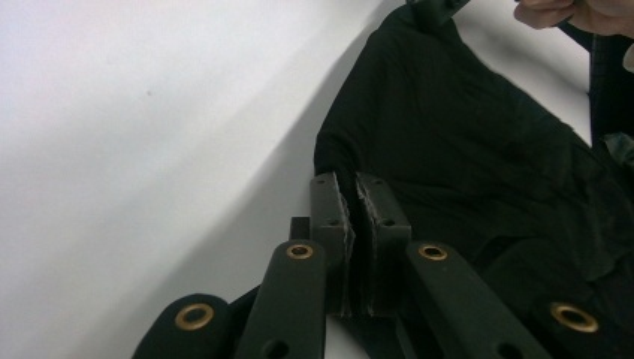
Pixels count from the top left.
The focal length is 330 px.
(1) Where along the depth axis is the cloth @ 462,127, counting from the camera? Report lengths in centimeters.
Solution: 21.5 cm
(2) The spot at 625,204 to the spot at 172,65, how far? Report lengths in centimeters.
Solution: 30.5 cm
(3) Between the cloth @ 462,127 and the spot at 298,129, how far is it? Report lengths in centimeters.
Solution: 12.0 cm
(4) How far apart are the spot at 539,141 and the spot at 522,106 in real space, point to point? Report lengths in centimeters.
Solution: 2.8 cm
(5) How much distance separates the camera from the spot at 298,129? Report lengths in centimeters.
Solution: 15.8 cm
